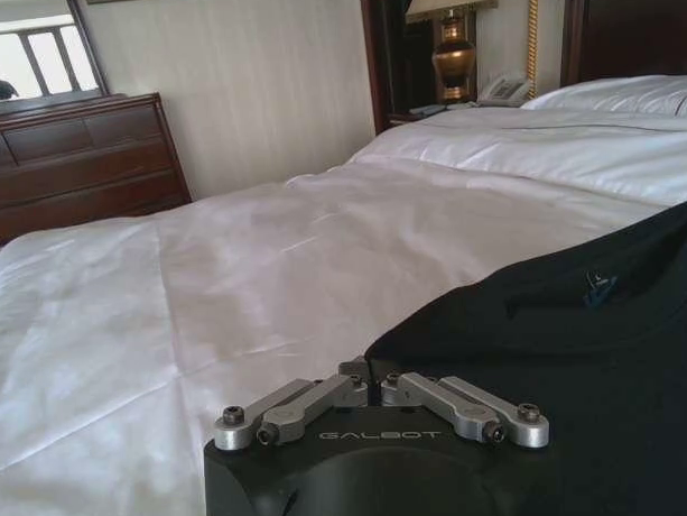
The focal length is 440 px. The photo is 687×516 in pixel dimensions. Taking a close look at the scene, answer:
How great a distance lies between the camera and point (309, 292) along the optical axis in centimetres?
61.9

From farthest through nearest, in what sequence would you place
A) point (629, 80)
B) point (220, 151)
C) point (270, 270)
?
point (220, 151) > point (629, 80) > point (270, 270)

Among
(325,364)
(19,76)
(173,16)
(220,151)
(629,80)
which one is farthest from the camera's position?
(220,151)

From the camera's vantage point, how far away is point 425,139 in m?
1.26

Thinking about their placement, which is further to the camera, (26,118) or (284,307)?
(26,118)

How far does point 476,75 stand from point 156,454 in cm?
250.8

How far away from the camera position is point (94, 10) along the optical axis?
2.53m

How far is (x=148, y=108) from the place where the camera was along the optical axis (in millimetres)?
2384

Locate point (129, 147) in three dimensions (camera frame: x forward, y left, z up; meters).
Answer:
(2.396, 1.162, 0.599)

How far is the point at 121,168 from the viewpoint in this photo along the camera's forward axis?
2408 mm

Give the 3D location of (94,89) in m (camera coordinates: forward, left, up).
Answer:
(2.613, 1.474, 0.999)

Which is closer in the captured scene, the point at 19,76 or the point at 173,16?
the point at 19,76

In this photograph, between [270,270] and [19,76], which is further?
[19,76]

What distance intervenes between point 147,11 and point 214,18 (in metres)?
0.40

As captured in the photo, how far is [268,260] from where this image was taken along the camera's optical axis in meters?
0.74

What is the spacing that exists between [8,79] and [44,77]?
0.550 feet

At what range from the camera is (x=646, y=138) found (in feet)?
2.64

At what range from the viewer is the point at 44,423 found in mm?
457

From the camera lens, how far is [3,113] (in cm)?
242.0

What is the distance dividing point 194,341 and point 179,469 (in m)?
0.19

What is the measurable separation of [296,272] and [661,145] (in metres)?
0.67

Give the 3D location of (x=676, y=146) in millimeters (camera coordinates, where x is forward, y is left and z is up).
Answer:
(755, -570, 191)

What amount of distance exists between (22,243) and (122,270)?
1.511 ft
